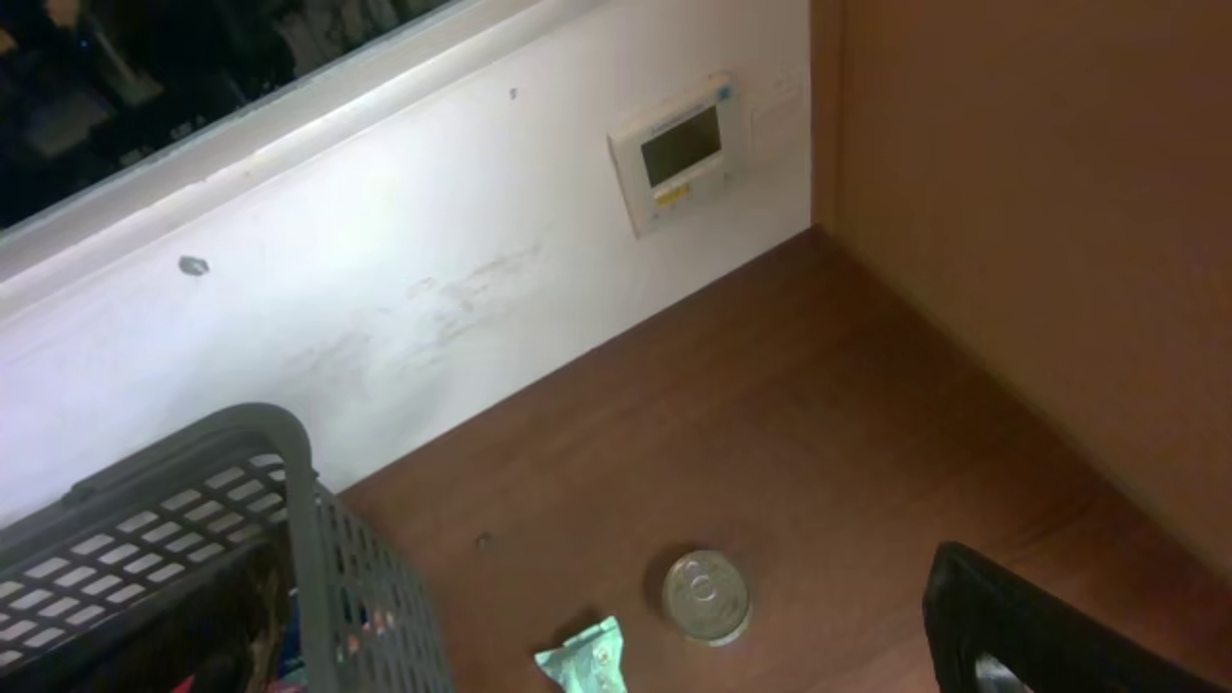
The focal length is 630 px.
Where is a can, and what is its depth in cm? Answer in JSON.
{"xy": [707, 607], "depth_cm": 52.9}
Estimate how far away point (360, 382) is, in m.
0.620
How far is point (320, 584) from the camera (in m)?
0.353
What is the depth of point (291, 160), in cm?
43.5
